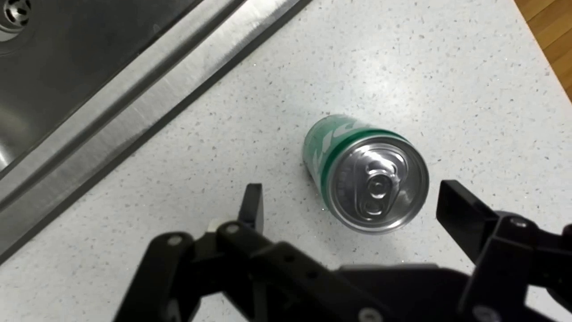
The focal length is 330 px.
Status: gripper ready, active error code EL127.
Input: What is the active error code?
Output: The active error code is EL127.
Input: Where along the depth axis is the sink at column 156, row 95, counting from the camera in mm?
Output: 247 millimeters.
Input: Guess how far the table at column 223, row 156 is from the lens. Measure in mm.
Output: 273 millimeters.
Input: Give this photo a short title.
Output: Drink can by the sink
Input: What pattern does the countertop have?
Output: Small speckles on white
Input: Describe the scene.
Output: A green and silver drink can stands on a pale speckled countertop, between the black jaws of a gripper. A metal sink is at the upper left, and a bit of wooden surface shows in the upper right corner.
